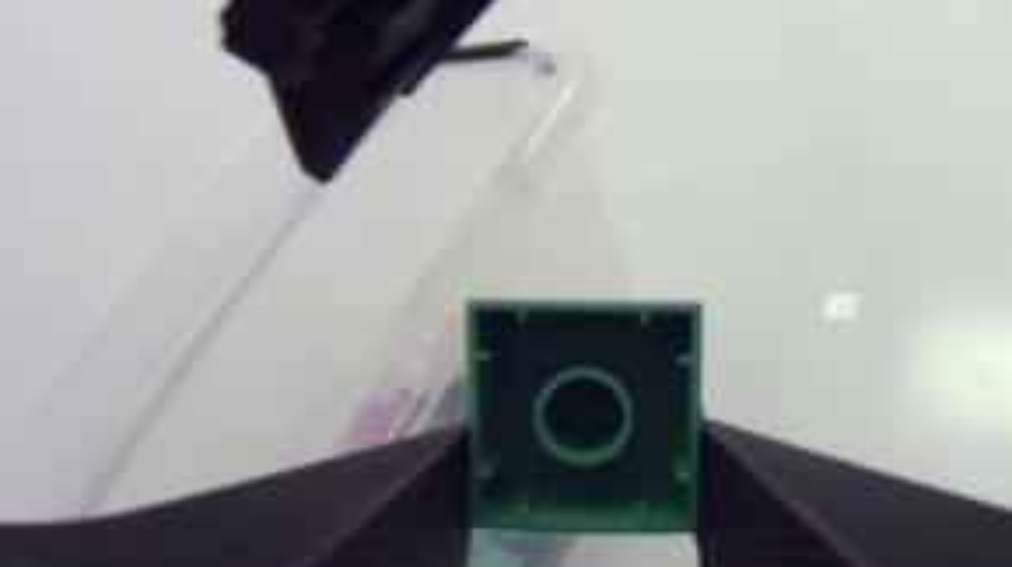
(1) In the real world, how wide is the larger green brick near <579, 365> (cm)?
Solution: Probably around 3.1 centimeters.
